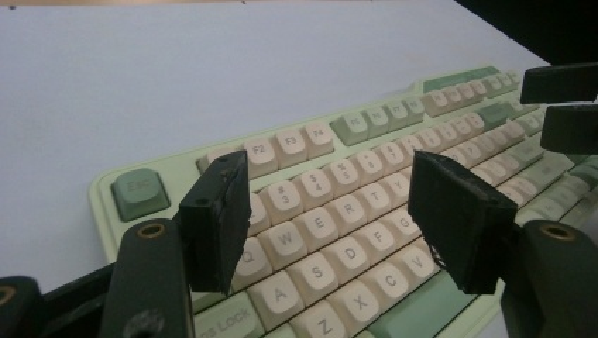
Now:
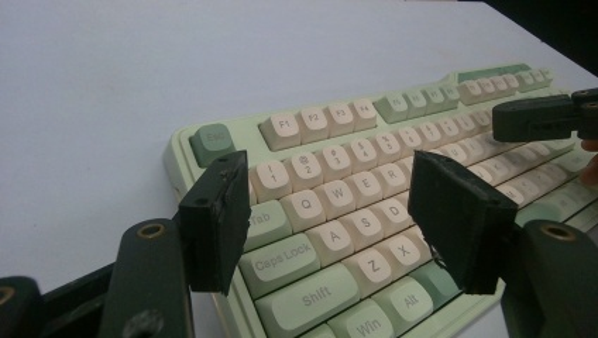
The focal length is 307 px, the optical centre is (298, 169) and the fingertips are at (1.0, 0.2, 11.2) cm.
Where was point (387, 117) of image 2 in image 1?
[345, 139]
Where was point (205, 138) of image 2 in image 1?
[125, 188]
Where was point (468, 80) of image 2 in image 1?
[433, 90]
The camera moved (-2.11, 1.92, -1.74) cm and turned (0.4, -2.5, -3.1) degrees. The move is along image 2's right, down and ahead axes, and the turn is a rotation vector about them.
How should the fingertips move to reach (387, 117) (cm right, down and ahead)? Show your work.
Same point in image 1: (345, 139)
Lens distortion: small
Without the rotation = (345, 139) rotated by (-0.4, 2.5, 3.1) degrees = (360, 144)
Disparity in x = 360 - 387 = -27 px
Pixels from centre = 360 - 298 = 62 px
Depth = (focal length * move right - pixels from centre * move ahead) / disparity = (307 * (-2.11) - 62 * (-1.74)) / (-27) = (-647.77 - (-107.88)) / (-27) = -539.89 / (-27) = 20.0 cm
Right of the camera = (x - centre x) * depth / focal length = (387 - 298) * 20.0 / 307 = 5.8 cm
Down from the camera = (y - centre y) * depth / focal length = (117 - 169) * 20.0 / 307 = -3.4 cm
From the fingertips = (right, down, depth) - fingertips = (5.8, -3.4, 20.0) - (1.0, 0.2, 11.2) = (4.8, -3.6, 8.8) cm
Between the fingers? no
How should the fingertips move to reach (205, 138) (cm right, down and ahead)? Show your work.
Same point in image 1: (125, 188)
Lens distortion: small
Without the rotation = (125, 188) rotated by (-0.4, 2.5, 3.1) degrees = (141, 181)
Disparity in x = 141 - 205 = -64 px
Pixels from centre = 141 - 298 = -157 px
Depth = (focal length * move right - pixels from centre * move ahead) / disparity = (307 * (-2.11) - (-157) * (-1.74)) / (-64) = (-647.77 - 273.18) / (-64) = -920.95 / (-64) = 14.4 cm
Right of the camera = (x - centre x) * depth / focal length = (205 - 298) * 14.4 / 307 = -4.4 cm
Down from the camera = (y - centre y) * depth / focal length = (138 - 169) * 14.4 / 307 = -1.5 cm
From the fingertips = (right, down, depth) - fingertips = (-4.4, -1.5, 14.4) - (1.0, 0.2, 11.2) = (-5.4, -1.7, 3.2) cm
Between the fingers? no
